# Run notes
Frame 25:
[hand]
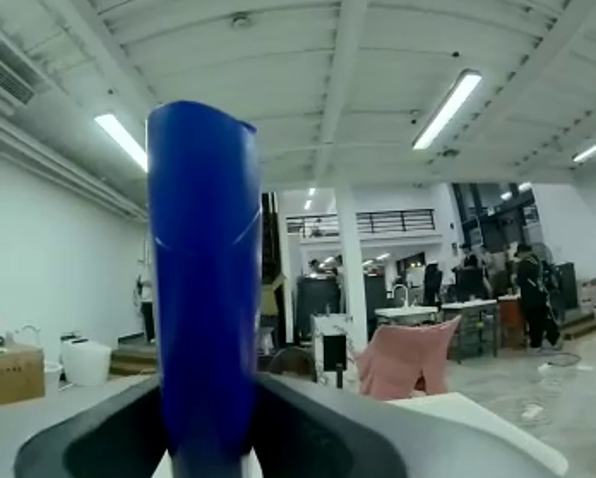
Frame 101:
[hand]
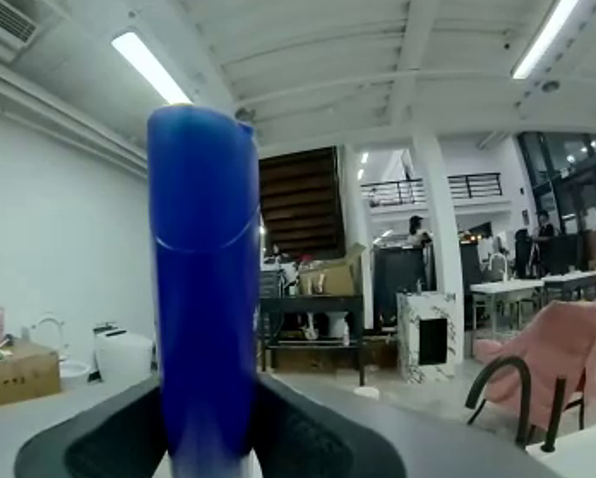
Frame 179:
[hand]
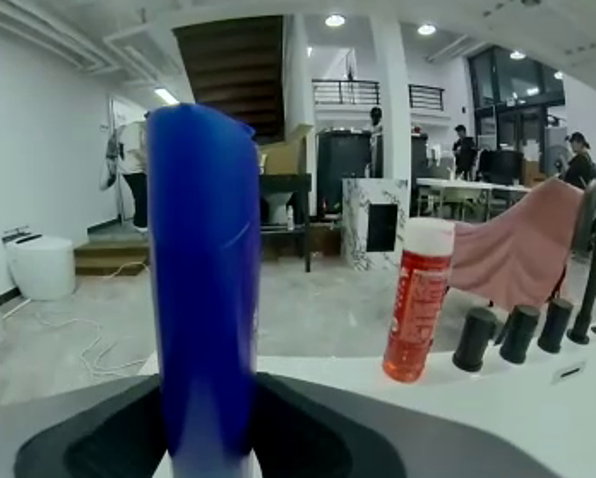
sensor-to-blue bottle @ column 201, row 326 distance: 0.07 m
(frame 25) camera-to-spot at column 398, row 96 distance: 2.56 m
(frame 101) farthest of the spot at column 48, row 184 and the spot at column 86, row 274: the spot at column 86, row 274
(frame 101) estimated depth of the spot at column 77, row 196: 2.00 m
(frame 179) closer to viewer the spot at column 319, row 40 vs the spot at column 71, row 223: the spot at column 71, row 223
